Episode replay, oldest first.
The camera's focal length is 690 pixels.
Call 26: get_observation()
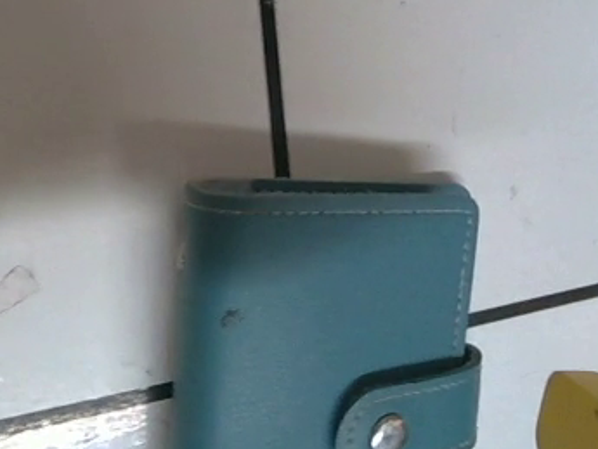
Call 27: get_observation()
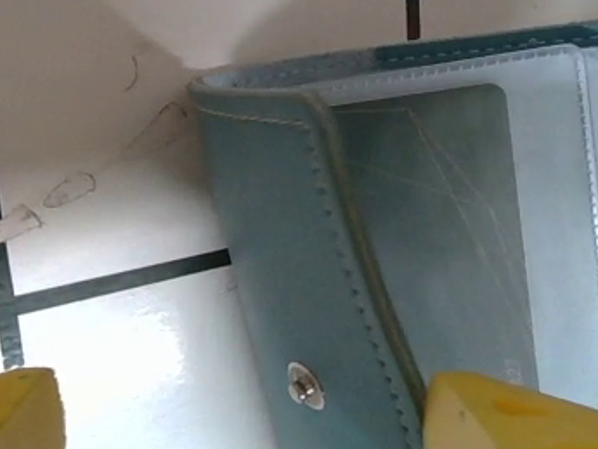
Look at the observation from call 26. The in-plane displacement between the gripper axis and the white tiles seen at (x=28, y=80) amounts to 0.045 m to the left and 0.022 m up.
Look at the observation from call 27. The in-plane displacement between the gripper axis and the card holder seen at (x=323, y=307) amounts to 0.012 m to the right and 0.005 m up.
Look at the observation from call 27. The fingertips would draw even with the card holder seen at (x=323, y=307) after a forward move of 0.014 m.
